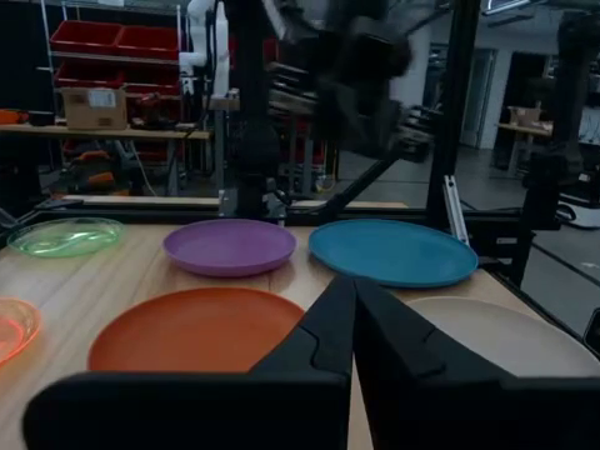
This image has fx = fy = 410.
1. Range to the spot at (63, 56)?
324.1 centimeters
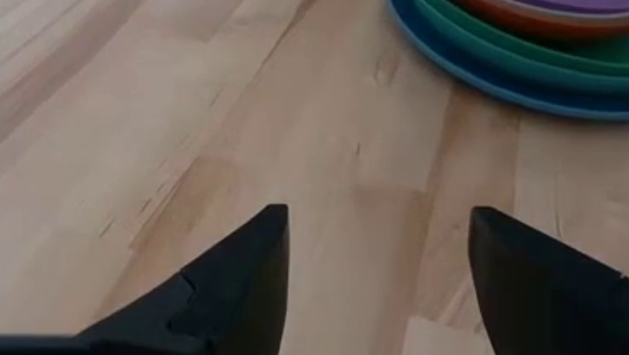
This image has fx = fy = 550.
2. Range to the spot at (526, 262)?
8.0 centimeters
